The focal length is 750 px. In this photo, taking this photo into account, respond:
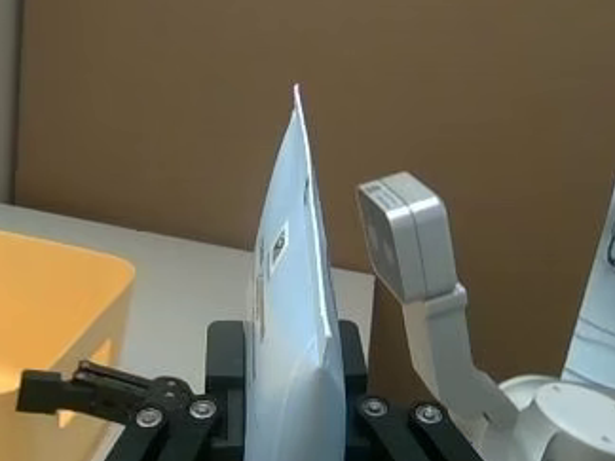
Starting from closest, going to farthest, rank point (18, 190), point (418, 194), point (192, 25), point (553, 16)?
1. point (418, 194)
2. point (553, 16)
3. point (192, 25)
4. point (18, 190)

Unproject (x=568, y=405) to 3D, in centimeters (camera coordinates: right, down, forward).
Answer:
(12.6, 8.4, 37.3)

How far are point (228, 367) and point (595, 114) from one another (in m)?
0.730

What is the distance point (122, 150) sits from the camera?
92.2 centimetres

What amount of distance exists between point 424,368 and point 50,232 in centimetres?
67.1

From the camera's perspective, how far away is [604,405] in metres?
0.384

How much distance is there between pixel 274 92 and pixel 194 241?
0.217 m

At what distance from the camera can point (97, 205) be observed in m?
0.952

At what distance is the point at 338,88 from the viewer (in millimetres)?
850

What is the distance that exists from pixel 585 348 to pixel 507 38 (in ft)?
6.361

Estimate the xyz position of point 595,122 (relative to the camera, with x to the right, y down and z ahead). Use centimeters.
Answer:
(30.4, -11.5, 80.8)

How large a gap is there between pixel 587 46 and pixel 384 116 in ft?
0.728

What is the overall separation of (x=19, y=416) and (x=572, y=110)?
649 mm

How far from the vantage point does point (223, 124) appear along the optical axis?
2.912 feet

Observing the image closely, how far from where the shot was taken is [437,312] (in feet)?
1.004

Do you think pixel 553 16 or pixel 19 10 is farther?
pixel 19 10

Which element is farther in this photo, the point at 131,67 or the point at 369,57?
the point at 131,67

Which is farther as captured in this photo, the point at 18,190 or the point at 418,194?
the point at 18,190

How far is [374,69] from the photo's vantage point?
0.836 meters

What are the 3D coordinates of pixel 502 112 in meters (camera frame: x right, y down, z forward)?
(0.210, -0.129, 0.824)

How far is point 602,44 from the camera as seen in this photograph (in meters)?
0.783

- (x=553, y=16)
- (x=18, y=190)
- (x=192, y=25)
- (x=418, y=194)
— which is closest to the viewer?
(x=418, y=194)

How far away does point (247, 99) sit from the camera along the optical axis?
34.38 inches
